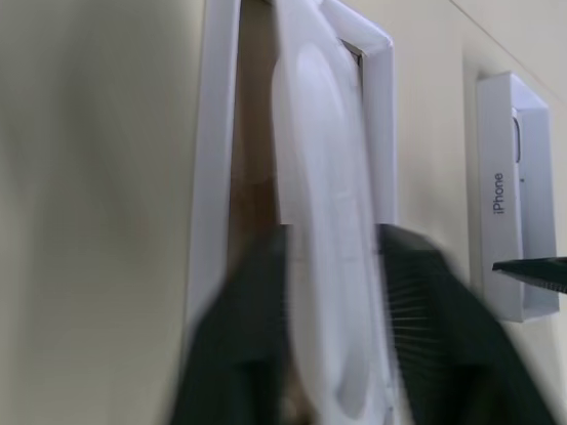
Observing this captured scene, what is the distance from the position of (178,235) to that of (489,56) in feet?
1.099

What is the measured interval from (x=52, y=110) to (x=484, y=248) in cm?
30.0

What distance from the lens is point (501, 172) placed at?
0.998 feet

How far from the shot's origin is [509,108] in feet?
1.000

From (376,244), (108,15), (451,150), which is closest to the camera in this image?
(376,244)

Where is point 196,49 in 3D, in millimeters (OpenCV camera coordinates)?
(-32, -61, 149)

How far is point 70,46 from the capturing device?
120 mm

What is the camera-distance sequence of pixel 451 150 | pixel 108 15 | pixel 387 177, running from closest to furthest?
pixel 108 15
pixel 387 177
pixel 451 150

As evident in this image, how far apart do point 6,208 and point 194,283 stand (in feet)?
0.188

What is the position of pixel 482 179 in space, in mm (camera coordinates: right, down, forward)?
(158, -26, 314)

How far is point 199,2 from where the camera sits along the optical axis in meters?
0.150

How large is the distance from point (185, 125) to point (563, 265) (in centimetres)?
18.5

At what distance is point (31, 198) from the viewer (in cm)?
11.3

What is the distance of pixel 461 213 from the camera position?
294mm

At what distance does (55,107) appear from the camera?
11.7 cm

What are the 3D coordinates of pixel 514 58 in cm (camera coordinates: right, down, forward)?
(23.0, -15.4, 38.8)

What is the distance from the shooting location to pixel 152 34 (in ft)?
0.453

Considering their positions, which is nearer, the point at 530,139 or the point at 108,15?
the point at 108,15

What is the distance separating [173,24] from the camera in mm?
143

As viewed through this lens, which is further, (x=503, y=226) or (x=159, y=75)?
(x=503, y=226)

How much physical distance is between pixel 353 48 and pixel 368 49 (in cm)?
1.0

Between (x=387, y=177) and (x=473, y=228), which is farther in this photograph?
(x=473, y=228)
